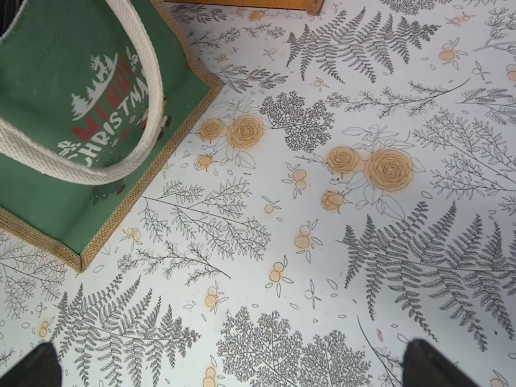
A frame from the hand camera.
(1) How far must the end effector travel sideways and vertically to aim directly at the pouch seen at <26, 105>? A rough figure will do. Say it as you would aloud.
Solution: Thirteen centimetres left and two centimetres up
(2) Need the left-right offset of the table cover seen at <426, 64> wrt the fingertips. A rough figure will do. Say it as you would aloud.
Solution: Twenty centimetres right
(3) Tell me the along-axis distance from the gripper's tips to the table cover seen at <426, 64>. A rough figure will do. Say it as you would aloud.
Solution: Twenty-nine centimetres
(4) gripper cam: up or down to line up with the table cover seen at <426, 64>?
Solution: Up
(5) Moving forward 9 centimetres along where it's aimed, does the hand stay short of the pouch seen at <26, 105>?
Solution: Yes
